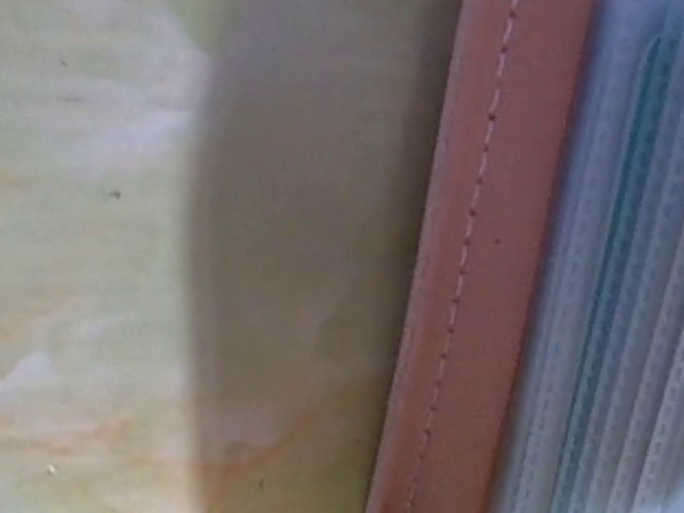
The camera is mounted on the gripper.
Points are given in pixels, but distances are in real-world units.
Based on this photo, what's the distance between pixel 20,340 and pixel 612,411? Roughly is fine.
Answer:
2 inches
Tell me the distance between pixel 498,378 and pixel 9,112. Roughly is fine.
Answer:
2 inches
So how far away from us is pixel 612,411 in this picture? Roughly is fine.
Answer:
3 inches
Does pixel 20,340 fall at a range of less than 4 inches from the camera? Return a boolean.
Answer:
True
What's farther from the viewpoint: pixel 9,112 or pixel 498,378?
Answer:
Pixel 498,378
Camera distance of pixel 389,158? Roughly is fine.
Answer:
3 inches
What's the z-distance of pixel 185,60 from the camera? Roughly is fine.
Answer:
3 inches
